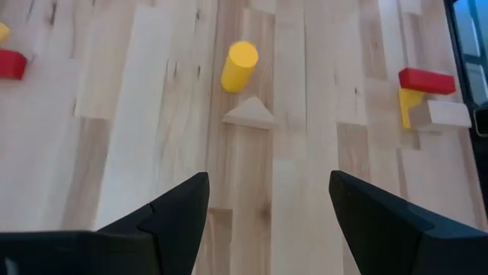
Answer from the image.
The red block located at column 421, row 80: lateral and vertical shift needed to align the TCP?
=> Right: 21.8 centimetres, then up: 1.9 centimetres.
The yellow cylinder located at column 242, row 56: lateral and vertical shift needed to align the TCP?
=> Left: 1.4 centimetres, then up: 4.9 centimetres.
Relative to the gripper, how far over to the left or right is the pale wood block located at column 438, row 115?
=> Right: 21.9 centimetres.
how much further forward from the gripper tips to the red block located at column 421, row 80
=> 23.3 centimetres.
